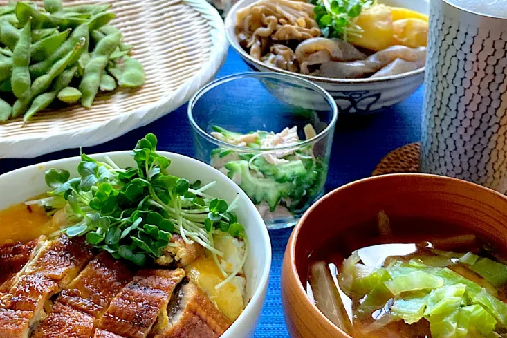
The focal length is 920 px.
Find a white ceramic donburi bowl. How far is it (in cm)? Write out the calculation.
Location: (358, 87)
Endpoints: (231, 8), (423, 74)
Size in pixels = √((423 - 231)² + (74 - 8)²) = 203 px
Actual size ≈ 12.6 cm
Distance = focal length · actual size / size in pixels = 920 · 12.6 / 203 = 57.1 cm
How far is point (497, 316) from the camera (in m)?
0.42
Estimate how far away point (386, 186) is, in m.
0.46
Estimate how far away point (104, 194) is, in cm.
45.4
